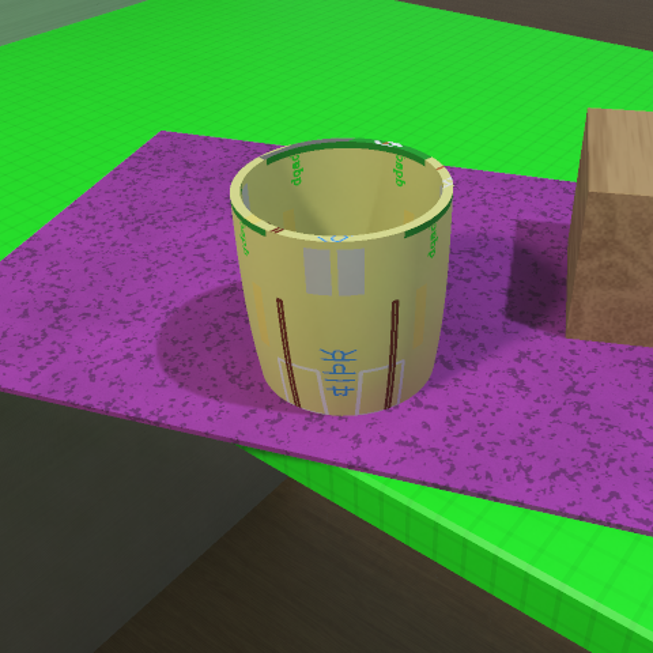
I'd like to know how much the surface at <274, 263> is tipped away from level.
90 degrees.
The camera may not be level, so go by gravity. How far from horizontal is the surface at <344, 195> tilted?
89 degrees.
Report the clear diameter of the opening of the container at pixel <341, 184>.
8cm.
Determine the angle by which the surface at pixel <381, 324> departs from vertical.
2 degrees.
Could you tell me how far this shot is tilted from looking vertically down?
53 degrees.
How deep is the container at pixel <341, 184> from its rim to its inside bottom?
9cm.
